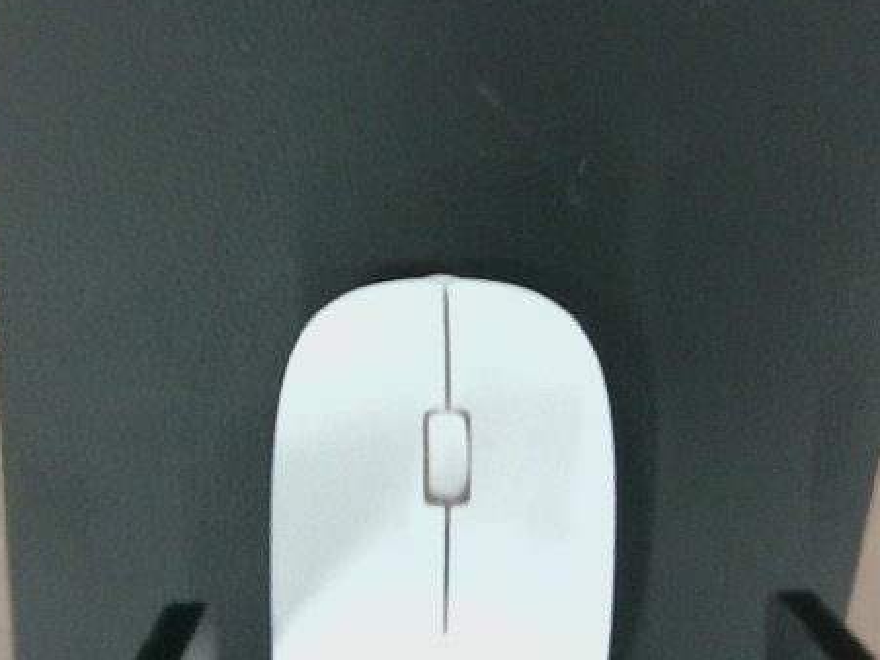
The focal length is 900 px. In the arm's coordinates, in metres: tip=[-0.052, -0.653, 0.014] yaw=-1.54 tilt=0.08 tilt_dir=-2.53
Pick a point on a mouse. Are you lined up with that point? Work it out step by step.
Mouse: pixel (441, 465)
Spot straight below the gripper: (486, 622)
Gap right in the image ≈ -0.008 m
Gap up in the image ≈ 0.033 m
Image right, in the arm's axes = (cos(yaw), sin(yaw)) = (cos(-1.54), sin(-1.54)) = (0.031, -1.000)
Image up, in the arm's axes = (-sin(yaw), cos(yaw)) = (1.000, 0.031)
Move = gap right · image right + gap up · image up = -0.008 · (0.031, -1.000) + 0.033 · (1.000, 0.031) = (0.033, 0.009) m
New position = tip + move = (-0.052, -0.653) + (0.033, 0.009) = (-0.019, -0.644) m
Length of the move = √(0.033² + 0.009²) = 0.034 m
Lined up (within 0.02 m)? 0.034 ≥ 0.02, so no
